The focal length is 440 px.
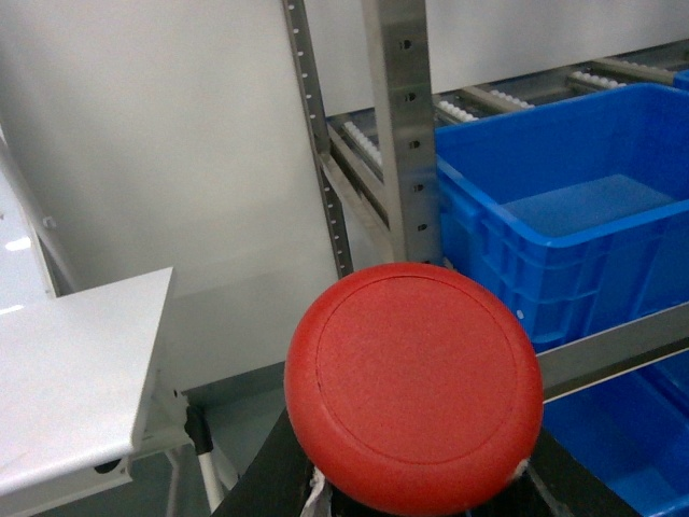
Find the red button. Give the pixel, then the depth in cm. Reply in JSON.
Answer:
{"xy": [415, 389], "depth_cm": 6.2}

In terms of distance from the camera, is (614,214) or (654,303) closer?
(654,303)

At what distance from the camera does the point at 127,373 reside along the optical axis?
0.627 meters

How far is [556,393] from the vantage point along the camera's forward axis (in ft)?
1.609

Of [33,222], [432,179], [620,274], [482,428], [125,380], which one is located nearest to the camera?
[482,428]

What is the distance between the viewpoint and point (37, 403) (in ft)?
1.971

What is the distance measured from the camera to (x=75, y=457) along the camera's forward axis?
50.6 centimetres

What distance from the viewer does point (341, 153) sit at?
96.8 cm

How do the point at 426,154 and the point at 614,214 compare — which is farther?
the point at 614,214

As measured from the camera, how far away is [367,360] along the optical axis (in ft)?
0.209

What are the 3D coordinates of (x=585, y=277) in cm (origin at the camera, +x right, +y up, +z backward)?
(21.9, -1.0, -40.5)

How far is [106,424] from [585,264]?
576 mm

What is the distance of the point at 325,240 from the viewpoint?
1356 millimetres

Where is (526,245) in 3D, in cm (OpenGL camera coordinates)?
(17.1, 2.1, -42.1)

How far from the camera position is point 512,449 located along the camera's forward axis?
59 mm

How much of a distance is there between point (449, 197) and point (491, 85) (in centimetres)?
92.7

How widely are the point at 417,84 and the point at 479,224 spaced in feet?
0.529

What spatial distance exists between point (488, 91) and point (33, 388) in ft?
4.130
